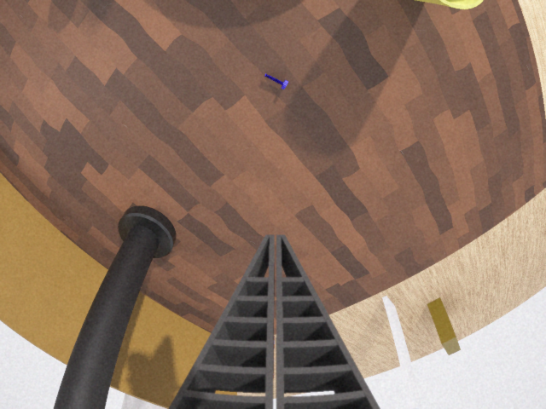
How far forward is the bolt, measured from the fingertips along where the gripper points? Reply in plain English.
Around 20.1 centimeters forward.

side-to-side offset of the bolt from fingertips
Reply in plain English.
Estimate: 0.3 centimeters right.

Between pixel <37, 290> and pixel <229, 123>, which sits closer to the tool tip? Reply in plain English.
That would be pixel <229, 123>.

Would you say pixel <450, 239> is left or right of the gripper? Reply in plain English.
Right.

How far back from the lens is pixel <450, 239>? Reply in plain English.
Roughly 38.1 centimeters.

